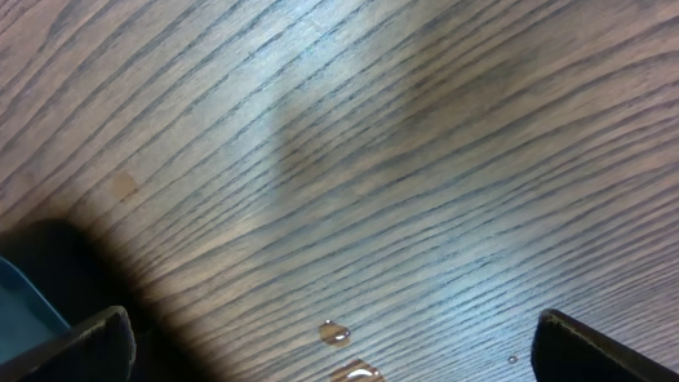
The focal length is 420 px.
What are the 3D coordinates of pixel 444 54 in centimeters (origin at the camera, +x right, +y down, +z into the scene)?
(4.1, -5.3, 16.2)

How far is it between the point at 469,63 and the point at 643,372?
0.407 feet

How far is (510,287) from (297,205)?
0.104m

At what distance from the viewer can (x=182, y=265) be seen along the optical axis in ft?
0.668

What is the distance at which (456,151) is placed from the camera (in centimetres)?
17.5

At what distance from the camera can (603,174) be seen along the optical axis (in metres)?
0.173

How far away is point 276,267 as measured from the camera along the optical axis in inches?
7.86

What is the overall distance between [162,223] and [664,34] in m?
0.221

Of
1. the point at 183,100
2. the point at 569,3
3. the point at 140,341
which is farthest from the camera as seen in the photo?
the point at 140,341

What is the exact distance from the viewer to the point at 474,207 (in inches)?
7.16

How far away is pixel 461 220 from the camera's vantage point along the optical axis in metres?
0.184

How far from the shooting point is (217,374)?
0.224 m

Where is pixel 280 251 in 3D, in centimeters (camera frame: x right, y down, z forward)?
(-2.8, 2.8, 19.6)

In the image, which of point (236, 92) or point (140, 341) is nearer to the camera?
point (236, 92)

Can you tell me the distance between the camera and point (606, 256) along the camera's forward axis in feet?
0.606

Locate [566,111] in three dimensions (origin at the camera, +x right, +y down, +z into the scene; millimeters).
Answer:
(90, -32, 166)

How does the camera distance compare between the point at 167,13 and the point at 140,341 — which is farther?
the point at 140,341

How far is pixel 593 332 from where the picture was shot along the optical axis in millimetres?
80

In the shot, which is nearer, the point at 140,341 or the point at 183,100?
the point at 183,100

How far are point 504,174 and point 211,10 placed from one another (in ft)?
0.451

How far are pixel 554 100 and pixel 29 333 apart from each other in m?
0.281

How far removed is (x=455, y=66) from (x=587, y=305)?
12.5 cm

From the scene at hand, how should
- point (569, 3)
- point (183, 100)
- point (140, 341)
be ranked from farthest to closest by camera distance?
1. point (140, 341)
2. point (183, 100)
3. point (569, 3)
